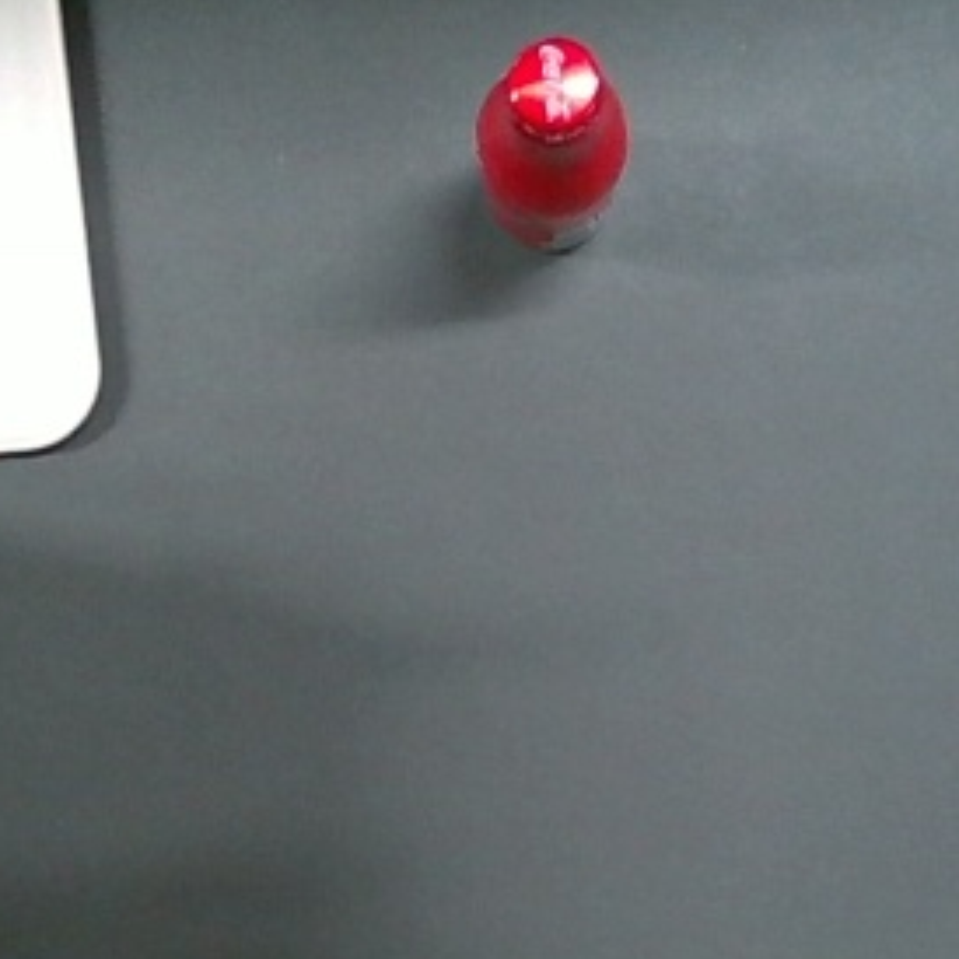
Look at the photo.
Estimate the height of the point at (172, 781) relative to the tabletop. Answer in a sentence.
It's 0 millimeters up.
